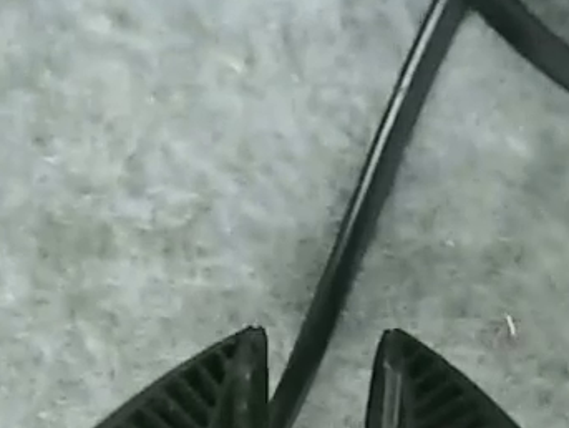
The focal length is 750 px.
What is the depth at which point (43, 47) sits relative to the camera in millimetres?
118

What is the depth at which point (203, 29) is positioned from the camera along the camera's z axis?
11.6 cm

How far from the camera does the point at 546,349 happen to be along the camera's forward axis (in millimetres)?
131

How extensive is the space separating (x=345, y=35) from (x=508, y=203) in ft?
0.126

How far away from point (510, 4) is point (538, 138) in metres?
0.023

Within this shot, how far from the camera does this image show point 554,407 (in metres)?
0.135

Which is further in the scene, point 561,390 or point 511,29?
point 561,390

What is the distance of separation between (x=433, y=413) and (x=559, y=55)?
5.7 centimetres

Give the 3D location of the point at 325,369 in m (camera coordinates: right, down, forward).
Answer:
(0.008, 0.028, 0.135)

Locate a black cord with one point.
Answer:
(357, 228)

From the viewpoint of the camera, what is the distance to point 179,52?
0.117m

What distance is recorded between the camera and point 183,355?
0.445 feet

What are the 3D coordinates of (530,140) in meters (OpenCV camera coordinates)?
(0.040, -0.012, 0.119)

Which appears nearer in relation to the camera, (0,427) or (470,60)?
(470,60)

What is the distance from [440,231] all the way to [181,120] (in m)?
0.046

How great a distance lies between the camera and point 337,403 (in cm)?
13.7

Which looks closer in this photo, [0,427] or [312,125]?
[312,125]

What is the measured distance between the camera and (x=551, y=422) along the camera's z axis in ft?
0.448
